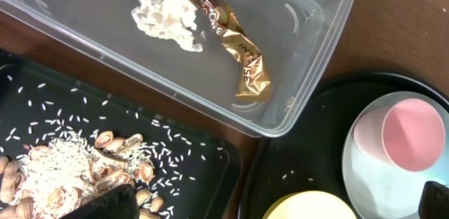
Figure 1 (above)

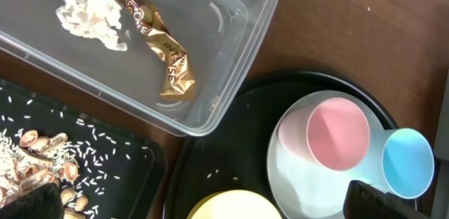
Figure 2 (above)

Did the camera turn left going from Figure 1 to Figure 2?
No.
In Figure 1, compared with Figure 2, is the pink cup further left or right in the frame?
Right.
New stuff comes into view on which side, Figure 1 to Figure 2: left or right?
Right.
